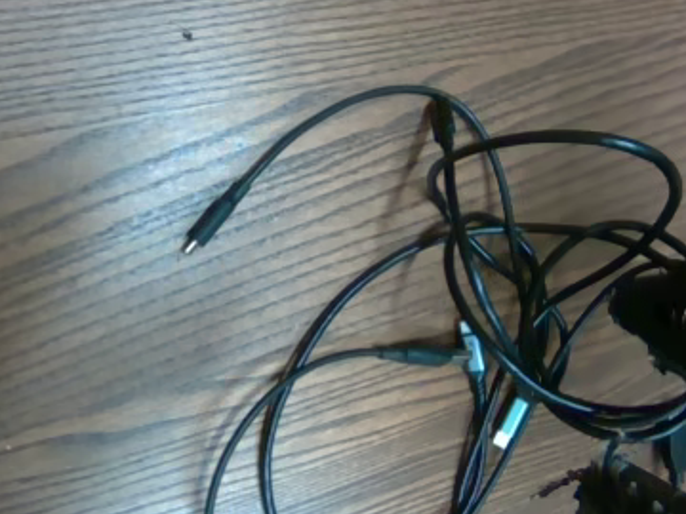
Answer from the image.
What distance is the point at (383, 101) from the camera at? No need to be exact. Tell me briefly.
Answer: It's 30 centimetres away.
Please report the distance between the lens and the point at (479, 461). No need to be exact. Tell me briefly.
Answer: About 34 centimetres from the camera.
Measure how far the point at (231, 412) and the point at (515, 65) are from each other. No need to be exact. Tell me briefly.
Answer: Best guess: 23 centimetres.
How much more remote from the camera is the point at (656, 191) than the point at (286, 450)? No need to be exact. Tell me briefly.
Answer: 8 centimetres behind.
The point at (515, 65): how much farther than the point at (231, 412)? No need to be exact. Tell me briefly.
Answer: Something like 5 centimetres.
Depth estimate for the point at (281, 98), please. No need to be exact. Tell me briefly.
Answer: I'd estimate 28 centimetres.
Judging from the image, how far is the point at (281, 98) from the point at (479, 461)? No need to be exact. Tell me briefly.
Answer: About 22 centimetres apart.
